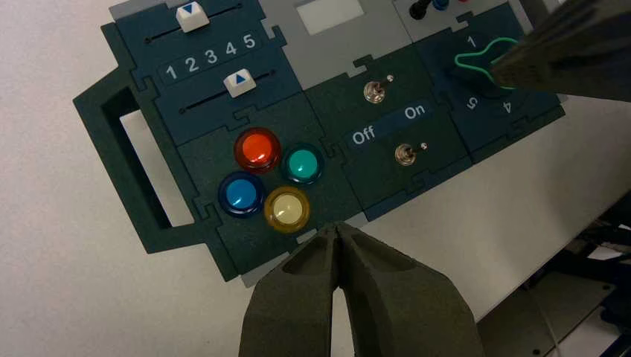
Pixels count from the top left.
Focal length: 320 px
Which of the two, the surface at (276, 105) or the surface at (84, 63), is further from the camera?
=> surface at (84, 63)
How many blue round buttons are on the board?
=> There is one blue round button.
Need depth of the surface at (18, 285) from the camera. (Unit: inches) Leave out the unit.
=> 10.7
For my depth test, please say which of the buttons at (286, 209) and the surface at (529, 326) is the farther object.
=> surface at (529, 326)
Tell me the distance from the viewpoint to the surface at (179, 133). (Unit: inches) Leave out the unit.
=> 8.8
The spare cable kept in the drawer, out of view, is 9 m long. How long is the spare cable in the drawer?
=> 9 m
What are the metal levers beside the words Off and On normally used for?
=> They are normally used to switch something on or off.
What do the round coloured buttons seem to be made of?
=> Shiny plastic
